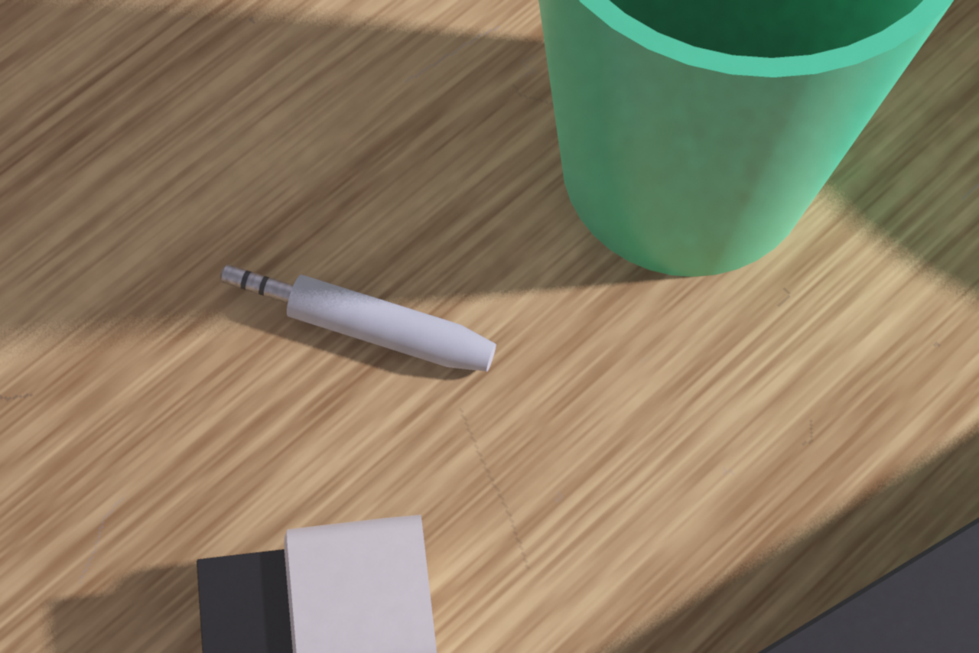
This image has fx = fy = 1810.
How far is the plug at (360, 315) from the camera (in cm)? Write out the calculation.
Actual span: about 5.1 cm
Endpoints: (221, 272), (492, 357)
Apparent span = sqrt((492 - 221)^2 + (357 - 272)^2) = 284 px
Depth = focal length * actual span / apparent span = 1810 * 5.1 / 284 = 32.5 cm
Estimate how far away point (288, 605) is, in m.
0.292
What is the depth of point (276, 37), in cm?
35.0
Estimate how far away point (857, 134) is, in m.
0.290
